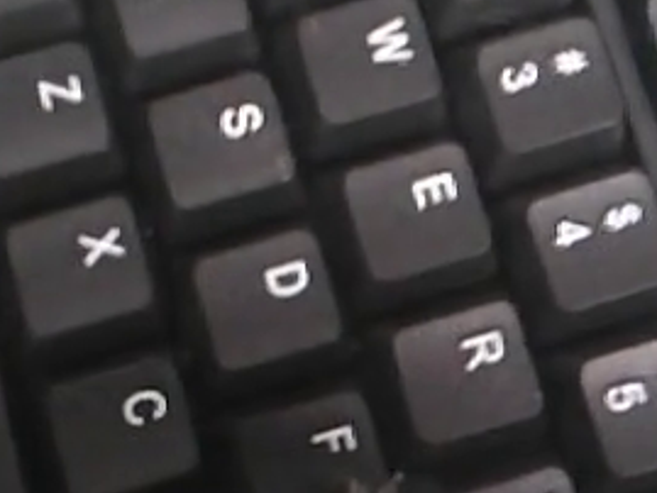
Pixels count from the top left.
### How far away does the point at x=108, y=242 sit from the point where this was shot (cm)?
approx. 13.7cm

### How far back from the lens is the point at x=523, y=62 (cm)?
approx. 14.0cm

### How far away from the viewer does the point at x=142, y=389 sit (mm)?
approx. 133mm

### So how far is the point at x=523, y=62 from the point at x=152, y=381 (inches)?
approx. 2.2in

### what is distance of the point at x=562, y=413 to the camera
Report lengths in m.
approx. 0.133m

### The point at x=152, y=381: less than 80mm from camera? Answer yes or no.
no

